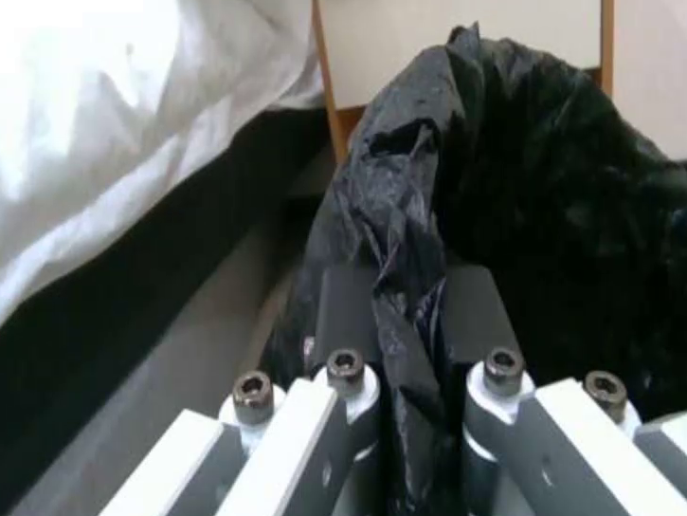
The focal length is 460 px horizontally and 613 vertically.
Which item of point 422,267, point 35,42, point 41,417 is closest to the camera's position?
point 422,267

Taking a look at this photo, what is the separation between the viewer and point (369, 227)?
0.419 ft

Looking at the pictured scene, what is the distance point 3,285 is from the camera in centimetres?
31.7

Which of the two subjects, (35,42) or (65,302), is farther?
(65,302)

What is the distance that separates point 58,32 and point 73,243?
0.386ft

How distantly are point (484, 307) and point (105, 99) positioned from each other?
36.3 cm

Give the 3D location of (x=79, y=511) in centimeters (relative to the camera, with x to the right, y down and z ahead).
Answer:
(-23.1, 16.7, 41.4)

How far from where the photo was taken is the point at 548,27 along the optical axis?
57.4cm

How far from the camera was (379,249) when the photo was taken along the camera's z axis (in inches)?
4.88

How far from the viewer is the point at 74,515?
40.9cm

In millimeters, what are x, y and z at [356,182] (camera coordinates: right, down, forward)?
(4, -16, 134)

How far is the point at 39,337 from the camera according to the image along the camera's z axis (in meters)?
0.38

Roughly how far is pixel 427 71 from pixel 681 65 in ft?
2.98

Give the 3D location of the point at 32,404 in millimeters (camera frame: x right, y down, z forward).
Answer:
(-252, 89, 384)

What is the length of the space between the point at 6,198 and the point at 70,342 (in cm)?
13.5

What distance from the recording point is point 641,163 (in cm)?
19.4

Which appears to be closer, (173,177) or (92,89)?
(92,89)

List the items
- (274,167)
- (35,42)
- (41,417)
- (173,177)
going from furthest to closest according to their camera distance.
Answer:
(274,167) → (173,177) → (41,417) → (35,42)

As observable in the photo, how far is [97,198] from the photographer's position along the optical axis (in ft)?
1.25

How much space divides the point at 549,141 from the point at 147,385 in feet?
1.50

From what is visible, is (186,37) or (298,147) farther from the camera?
(298,147)

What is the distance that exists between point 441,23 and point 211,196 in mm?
346

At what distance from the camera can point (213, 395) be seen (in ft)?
2.15
